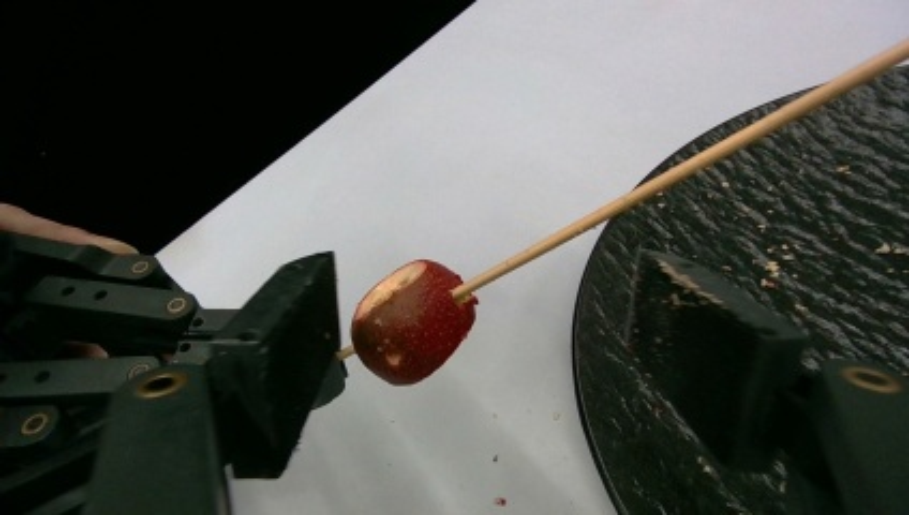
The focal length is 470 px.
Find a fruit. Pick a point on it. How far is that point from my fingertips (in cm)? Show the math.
Where the fingertips would meet: pixel (490, 293), depth ≈ 11.2 cm
Fruit: pixel (412, 325), depth ≈ 9.9 cm
Ahead = object depth - fingertip depth = 9.9 - 11.2 = -1.3 cm
Right of the fingertips ≈ -1.7 cm
Down from the fingertips ≈ 0.6 cm
Total distance = sqrt(ahead^2 + right^2 + down^2) = sqrt((-1.3)^2 + (-1.7)^2 + 0.6^2) = 2.2 cm
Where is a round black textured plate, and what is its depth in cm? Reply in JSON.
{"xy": [787, 217], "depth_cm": 16.3}
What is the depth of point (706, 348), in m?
0.08
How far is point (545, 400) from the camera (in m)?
0.17
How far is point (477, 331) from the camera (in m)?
0.21
